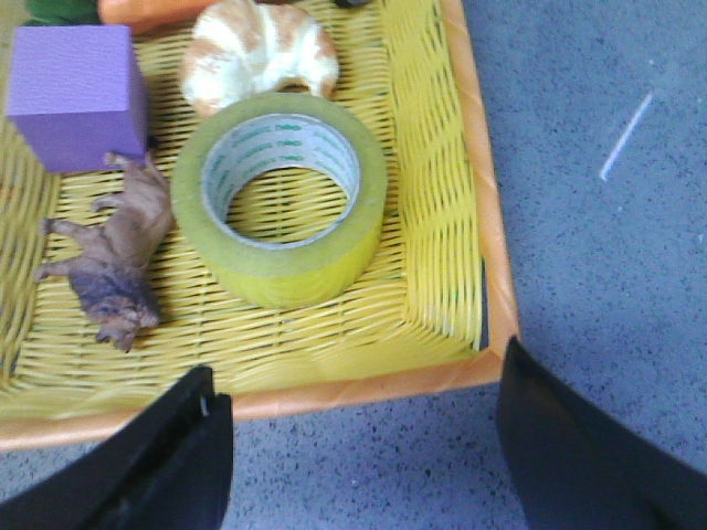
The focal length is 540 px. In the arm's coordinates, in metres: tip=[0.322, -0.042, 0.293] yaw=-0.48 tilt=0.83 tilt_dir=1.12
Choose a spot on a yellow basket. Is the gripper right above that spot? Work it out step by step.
Yellow basket: pixel (401, 336)
Spot straight below the gripper: (377, 477)
Gap right in the picture ≈ 0.015 m
Gap up in the picture ≈ 0.066 m
Picture right, in the arm's axes = (cos(yaw), sin(yaw)) = (cos(-0.48), sin(-0.48)) = (0.887, -0.462)
Picture up, in the arm's axes = (-sin(yaw), cos(yaw)) = (0.462, 0.887)
Move = gap right * picture right + gap up * picture up = 0.015 * (0.887, -0.462) + 0.066 * (0.462, 0.887) = (0.044, 0.052) m
New position = tip + move = (0.322, -0.042) + (0.044, 0.052) = (0.366, 0.010) m
Distance to move = sqrt(0.044^2 + 0.052^2) = 0.068 m
Lined up (within 0.02 m)? 0.068 >= 0.02, so no
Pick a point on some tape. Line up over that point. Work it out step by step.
Tape: pixel (259, 135)
Spot straight below the gripper: (377, 477)
Gap right in the picture ≈ -0.059 m
Gap up in the picture ≈ 0.177 m
Picture right, in the arm's axes = (cos(yaw), sin(yaw)) = (cos(-0.48), sin(-0.48)) = (0.887, -0.462)
Picture up, in the arm's axes = (-sin(yaw), cos(yaw)) = (0.462, 0.887)
Move = gap right * picture right + gap up * picture up = -0.059 * (0.887, -0.462) + 0.177 * (0.462, 0.887) = (0.029, 0.184) m
New position = tip + move = (0.322, -0.042) + (0.029, 0.184) = (0.351, 0.142) m
Distance to move = sqrt(0.029^2 + 0.184^2) = 0.186 m
Already lined up (within 0.02 m)? 0.186 >= 0.02, so no
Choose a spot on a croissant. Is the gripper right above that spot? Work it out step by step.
Croissant: pixel (251, 49)
Spot straight below the gripper: (377, 477)
Gap right in the picture ≈ -0.067 m
Gap up in the picture ≈ 0.241 m
Picture right, in the arm's axes = (cos(yaw), sin(yaw)) = (cos(-0.48), sin(-0.48)) = (0.887, -0.462)
Picture up, in the arm's axes = (-sin(yaw), cos(yaw)) = (0.462, 0.887)
Move = gap right * picture right + gap up * picture up = -0.067 * (0.887, -0.462) + 0.241 * (0.462, 0.887) = (0.052, 0.245) m
New position = tip + move = (0.322, -0.042) + (0.052, 0.245) = (0.374, 0.203) m
Distance to move = sqrt(0.052^2 + 0.245^2) = 0.250 m
Lined up (within 0.02 m)? 0.250 >= 0.02, so no
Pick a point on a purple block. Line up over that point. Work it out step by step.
Purple block: pixel (77, 99)
Spot straight below the gripper: (377, 477)
Gap right in the picture ≈ -0.153 m
Gap up in the picture ≈ 0.185 m
Picture right, in the arm's axes = (cos(yaw), sin(yaw)) = (cos(-0.48), sin(-0.48)) = (0.887, -0.462)
Picture up, in the arm's axes = (-sin(yaw), cos(yaw)) = (0.462, 0.887)
Move = gap right * picture right + gap up * picture up = -0.153 * (0.887, -0.462) + 0.185 * (0.462, 0.887) = (-0.050, 0.235) m
New position = tip + move = (0.322, -0.042) + (-0.050, 0.235) = (0.272, 0.193) m
Distance to move = sqrt((-0.050)^2 + 0.235^2) = 0.240 m
Already lined up (within 0.02 m)? 0.240 >= 0.02, so no
